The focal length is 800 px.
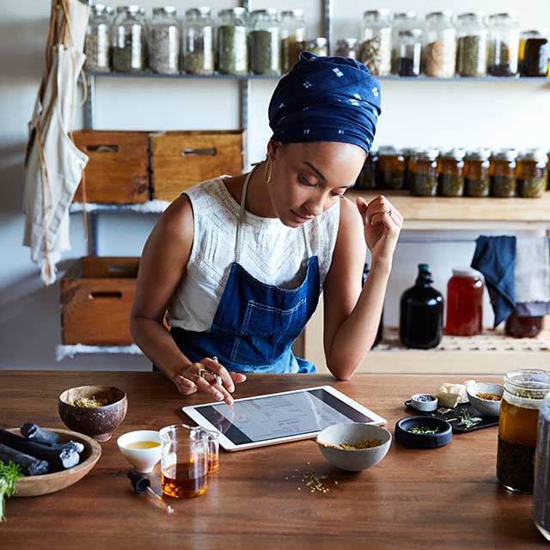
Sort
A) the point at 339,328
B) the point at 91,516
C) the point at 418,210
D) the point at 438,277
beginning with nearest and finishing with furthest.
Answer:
1. the point at 91,516
2. the point at 339,328
3. the point at 418,210
4. the point at 438,277

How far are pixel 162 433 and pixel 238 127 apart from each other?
251cm

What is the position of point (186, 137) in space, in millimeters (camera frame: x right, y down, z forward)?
(-340, -529, 3092)

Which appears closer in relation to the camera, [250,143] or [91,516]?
[91,516]

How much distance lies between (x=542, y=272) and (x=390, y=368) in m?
0.73

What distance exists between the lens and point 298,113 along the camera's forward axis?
160cm

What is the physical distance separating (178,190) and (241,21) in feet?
2.45

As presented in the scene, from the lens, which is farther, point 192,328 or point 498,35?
point 498,35

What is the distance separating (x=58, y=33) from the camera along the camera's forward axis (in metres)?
3.04

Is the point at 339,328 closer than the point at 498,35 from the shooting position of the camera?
Yes

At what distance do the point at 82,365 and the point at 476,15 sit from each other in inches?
91.7

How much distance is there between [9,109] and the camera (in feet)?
11.6

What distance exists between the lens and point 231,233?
1933 millimetres

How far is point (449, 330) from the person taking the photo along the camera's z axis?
3.47 meters

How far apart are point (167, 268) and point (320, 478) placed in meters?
0.76

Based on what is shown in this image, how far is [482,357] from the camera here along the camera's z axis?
125 inches

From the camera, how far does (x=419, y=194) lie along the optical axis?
10.4 feet

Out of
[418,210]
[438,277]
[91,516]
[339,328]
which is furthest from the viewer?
[438,277]

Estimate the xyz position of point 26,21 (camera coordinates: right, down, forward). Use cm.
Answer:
(-108, -110, 348)

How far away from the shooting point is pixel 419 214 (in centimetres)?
311

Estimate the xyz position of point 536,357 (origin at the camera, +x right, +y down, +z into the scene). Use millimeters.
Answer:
(1046, 332, 3205)

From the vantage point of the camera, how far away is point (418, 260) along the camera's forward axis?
369cm

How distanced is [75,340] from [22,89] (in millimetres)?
1172
